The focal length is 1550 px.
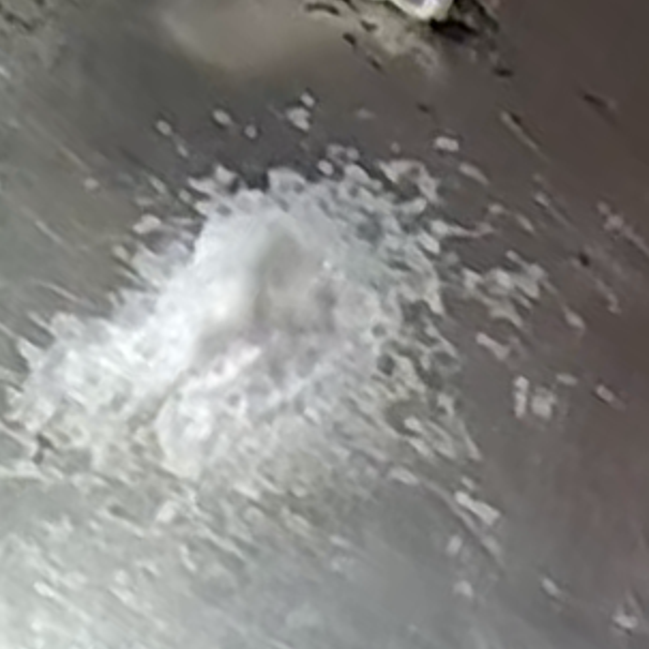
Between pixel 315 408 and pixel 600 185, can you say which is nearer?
pixel 315 408

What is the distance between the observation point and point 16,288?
0.28 m

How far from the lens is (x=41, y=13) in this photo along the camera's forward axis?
32.5 centimetres

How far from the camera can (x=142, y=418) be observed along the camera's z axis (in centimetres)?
26.1

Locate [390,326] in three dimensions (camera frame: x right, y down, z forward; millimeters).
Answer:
(12, 0, 276)

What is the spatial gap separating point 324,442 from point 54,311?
0.179 ft

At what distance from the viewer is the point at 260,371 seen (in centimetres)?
26.5

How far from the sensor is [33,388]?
0.27 meters

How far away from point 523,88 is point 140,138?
3.12 inches

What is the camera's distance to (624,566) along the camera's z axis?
0.813 feet

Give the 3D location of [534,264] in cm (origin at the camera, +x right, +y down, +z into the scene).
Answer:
(3.9, -1.1, 28.6)

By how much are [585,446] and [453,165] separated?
68 millimetres

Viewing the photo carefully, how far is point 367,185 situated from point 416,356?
0.04 meters

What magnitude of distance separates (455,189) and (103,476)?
90 mm

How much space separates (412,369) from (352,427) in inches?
0.64

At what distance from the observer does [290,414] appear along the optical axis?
26.3 cm

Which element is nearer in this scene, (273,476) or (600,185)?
(273,476)

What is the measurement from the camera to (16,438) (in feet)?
0.85

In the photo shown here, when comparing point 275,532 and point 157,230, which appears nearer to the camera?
point 275,532

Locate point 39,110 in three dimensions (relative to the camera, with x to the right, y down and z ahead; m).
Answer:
(-0.056, -0.042, 0.307)

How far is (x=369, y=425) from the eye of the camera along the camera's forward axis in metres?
0.26
